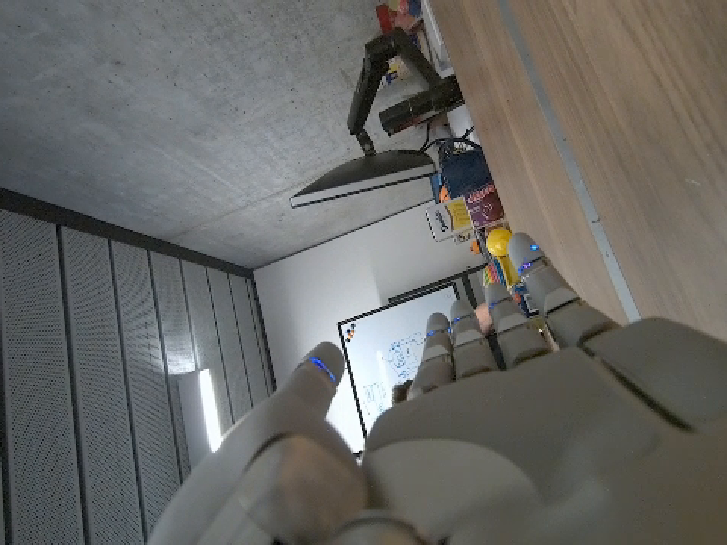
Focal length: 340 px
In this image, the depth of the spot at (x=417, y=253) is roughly 2.27 m.
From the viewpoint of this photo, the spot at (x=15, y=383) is 1.19 m away.
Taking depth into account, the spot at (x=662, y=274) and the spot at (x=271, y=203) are 1.85 m apart.
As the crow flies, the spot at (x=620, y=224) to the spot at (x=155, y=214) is 1.89 m.
